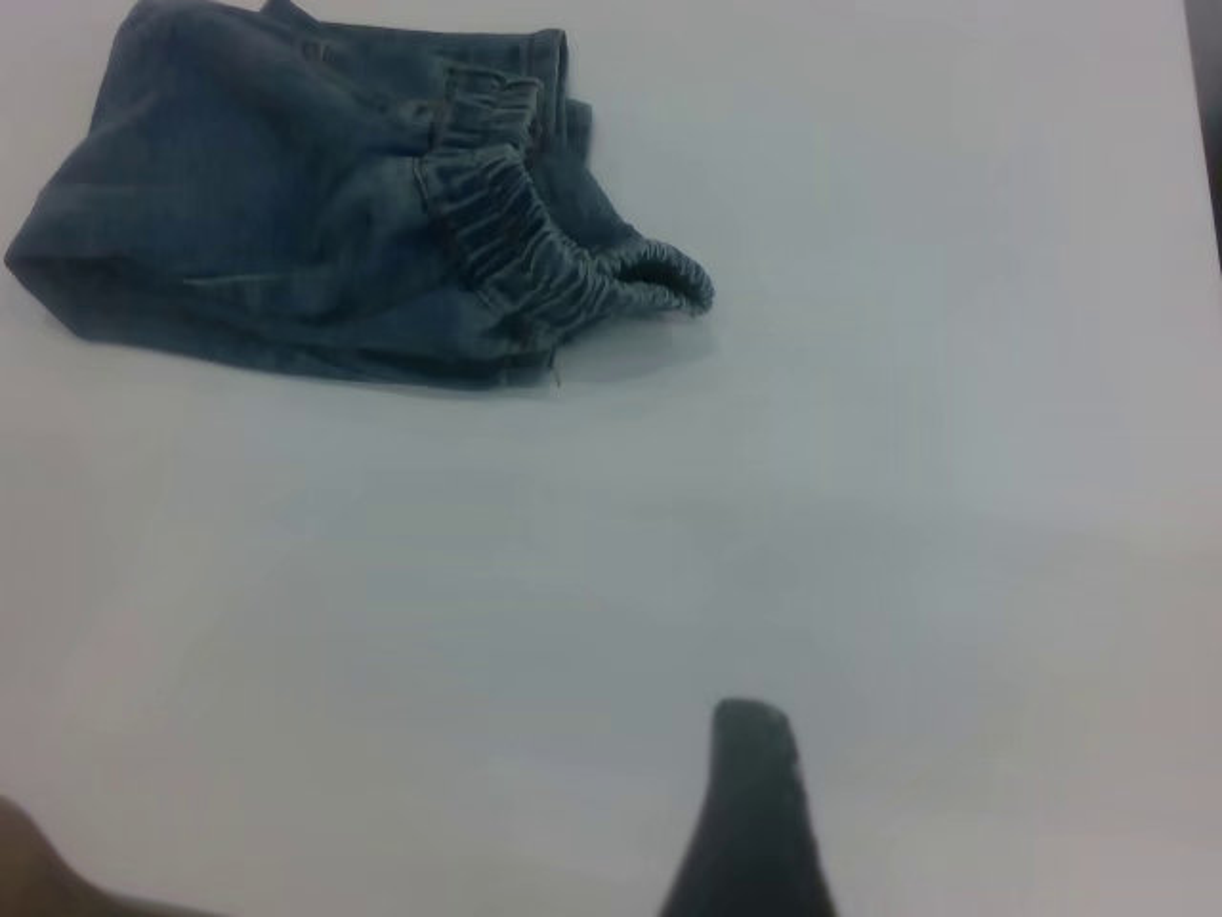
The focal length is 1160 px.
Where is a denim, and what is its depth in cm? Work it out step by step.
Pixel: (302, 195)
Opposite edges: (65, 162), (626, 224)
Apparent size = sqrt((626 - 65)**2 + (224 - 162)**2) = 564 px
Physical size ~ 26.1 cm
Depth = focal length * physical size / apparent size = 1160 * 26.1 / 564 = 53.7 cm
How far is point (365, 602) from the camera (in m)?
0.457
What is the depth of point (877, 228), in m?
0.574
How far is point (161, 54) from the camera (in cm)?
56.6
